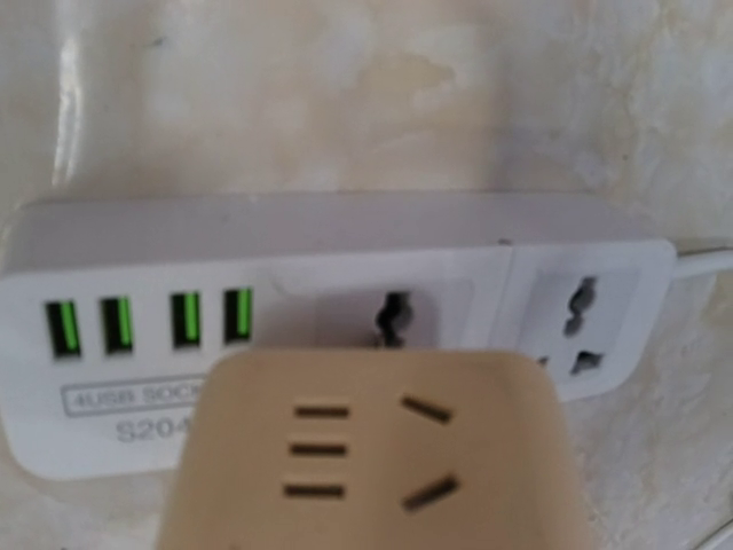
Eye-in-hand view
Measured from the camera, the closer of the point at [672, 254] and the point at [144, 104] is the point at [144, 104].
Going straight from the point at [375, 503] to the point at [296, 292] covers 48 mm.
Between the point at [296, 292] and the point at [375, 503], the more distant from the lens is the point at [296, 292].
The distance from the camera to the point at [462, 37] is 125 mm.
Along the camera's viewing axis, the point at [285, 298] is 107 mm out.
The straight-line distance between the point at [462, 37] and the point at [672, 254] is 77 mm.
